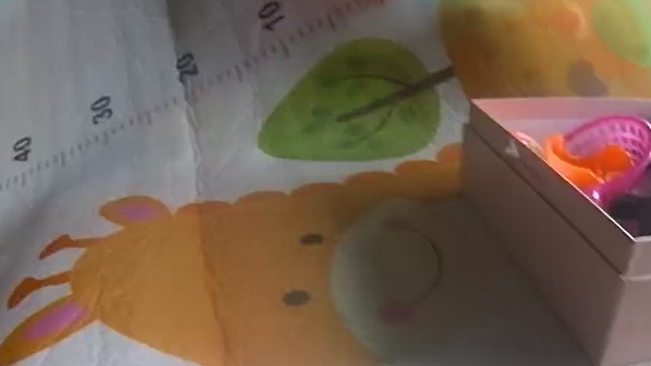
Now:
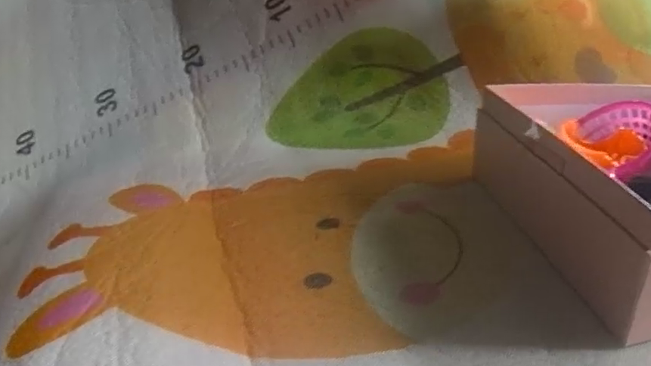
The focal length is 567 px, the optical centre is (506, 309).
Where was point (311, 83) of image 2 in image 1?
[303, 94]
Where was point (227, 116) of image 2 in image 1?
[219, 125]
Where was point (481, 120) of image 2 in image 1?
[467, 135]
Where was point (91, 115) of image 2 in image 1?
[86, 123]
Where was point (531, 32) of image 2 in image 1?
[523, 44]
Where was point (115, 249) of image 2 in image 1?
[101, 262]
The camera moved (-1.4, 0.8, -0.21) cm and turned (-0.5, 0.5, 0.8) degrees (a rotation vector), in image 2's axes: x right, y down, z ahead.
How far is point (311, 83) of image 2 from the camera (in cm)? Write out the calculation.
Match in image 1: (303, 94)
Lens distortion: too large to triangulate
Estimated depth ≈ 46.3 cm
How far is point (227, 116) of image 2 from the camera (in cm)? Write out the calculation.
Match in image 1: (219, 125)
Lens distortion: too large to triangulate
Estimated depth ≈ 44.7 cm
